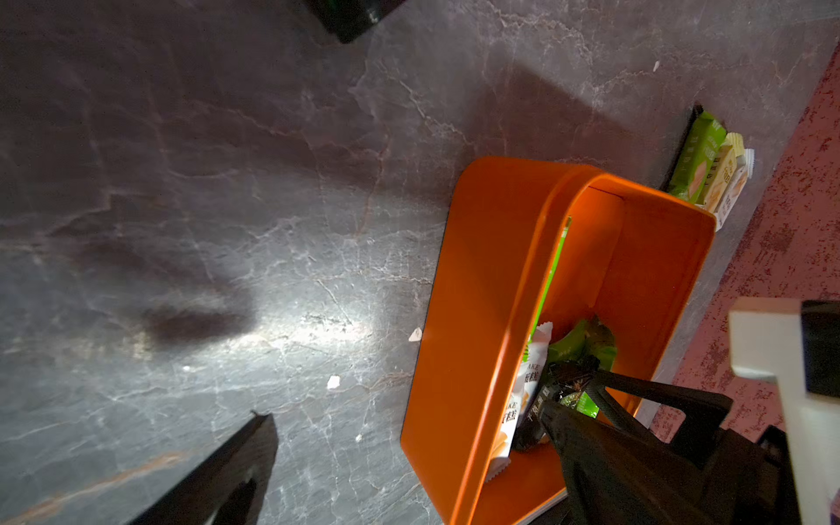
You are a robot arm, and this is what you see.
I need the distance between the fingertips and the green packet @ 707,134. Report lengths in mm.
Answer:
334
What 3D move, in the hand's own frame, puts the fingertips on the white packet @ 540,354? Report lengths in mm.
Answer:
89 right; 65 down; 99 forward
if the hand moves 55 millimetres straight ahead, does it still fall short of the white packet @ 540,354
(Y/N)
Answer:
Y
